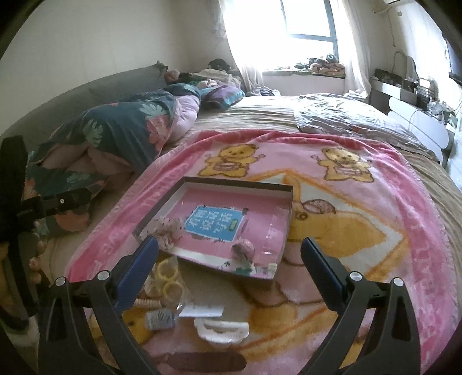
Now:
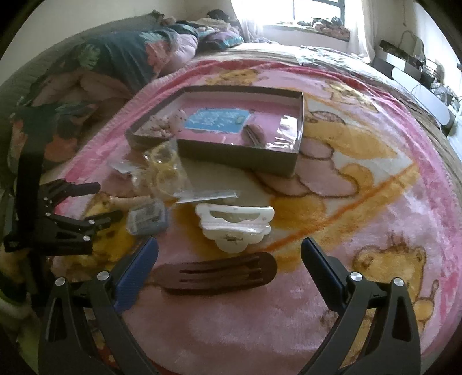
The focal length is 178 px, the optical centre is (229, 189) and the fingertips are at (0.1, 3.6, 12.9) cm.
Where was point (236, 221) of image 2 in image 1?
[222, 331]
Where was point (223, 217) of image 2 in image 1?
[213, 328]
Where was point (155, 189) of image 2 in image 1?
[163, 296]
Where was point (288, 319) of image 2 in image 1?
out of view
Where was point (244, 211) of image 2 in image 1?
[227, 326]
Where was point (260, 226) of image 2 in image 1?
[237, 337]
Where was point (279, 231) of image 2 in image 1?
[254, 335]
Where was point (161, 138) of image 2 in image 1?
[164, 252]
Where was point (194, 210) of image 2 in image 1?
[192, 321]
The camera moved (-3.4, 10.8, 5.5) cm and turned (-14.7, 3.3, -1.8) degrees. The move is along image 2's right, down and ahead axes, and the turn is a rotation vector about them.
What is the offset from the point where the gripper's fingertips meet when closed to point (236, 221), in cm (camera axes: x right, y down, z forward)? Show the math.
Match in image 1: (222, 331)
Lens distortion: too large to triangulate
Depth by eye ≈ 16.3 cm
Right of the camera = (x − centre x) × depth ÷ focal length = (236 − 229) × 16.3 ÷ 178 = 0.6 cm
Down from the camera = (y − centre y) × depth ÷ focal length = (221 − 189) × 16.3 ÷ 178 = 2.9 cm
Offset = (right, down, depth) − fingertips = (0.6, 2.9, 16.3) − (0.1, 3.6, 12.9) = (0.5, -0.7, 3.4) cm
Between the fingers? no
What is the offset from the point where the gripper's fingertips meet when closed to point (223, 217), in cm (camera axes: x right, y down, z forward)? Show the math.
Match in image 1: (213, 328)
Lens distortion: too large to triangulate
Depth by eye ≈ 16.6 cm
Right of the camera = (x − centre x) × depth ÷ focal length = (223 − 229) × 16.6 ÷ 178 = -0.6 cm
Down from the camera = (y − centre y) × depth ÷ focal length = (217 − 189) × 16.6 ÷ 178 = 2.6 cm
Offset = (right, down, depth) − fingertips = (-0.6, 2.6, 16.6) − (0.1, 3.6, 12.9) = (-0.7, -1.0, 3.7) cm
Between the fingers? no
